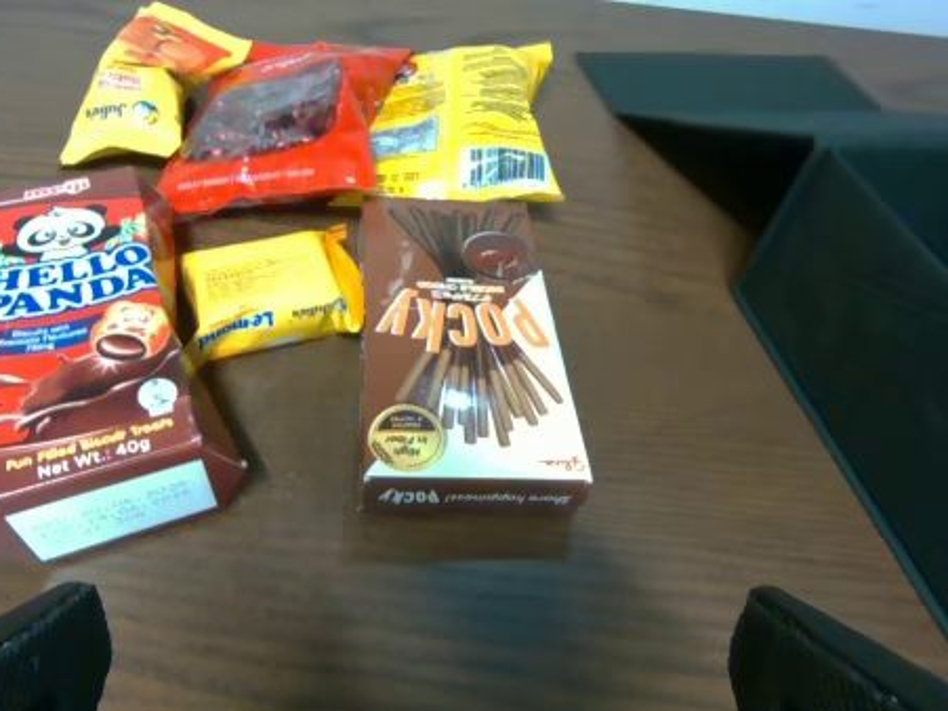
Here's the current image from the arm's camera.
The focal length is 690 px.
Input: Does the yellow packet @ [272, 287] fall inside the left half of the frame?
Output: Yes
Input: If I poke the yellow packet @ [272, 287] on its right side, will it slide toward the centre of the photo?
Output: No
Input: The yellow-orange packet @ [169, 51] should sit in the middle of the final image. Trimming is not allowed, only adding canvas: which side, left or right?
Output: Left
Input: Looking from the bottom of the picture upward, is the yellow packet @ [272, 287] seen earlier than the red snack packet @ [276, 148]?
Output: Yes
